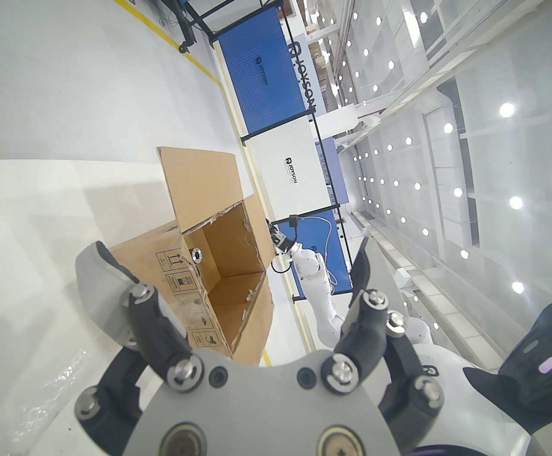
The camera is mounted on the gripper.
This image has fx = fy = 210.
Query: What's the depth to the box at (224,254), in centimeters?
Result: 63 cm
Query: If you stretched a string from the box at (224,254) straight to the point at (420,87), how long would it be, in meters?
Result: 5.63 m
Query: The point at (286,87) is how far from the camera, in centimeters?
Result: 287 cm
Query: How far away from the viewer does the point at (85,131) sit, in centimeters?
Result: 95 cm
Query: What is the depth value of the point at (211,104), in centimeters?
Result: 249 cm
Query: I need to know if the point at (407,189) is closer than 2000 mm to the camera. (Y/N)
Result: N
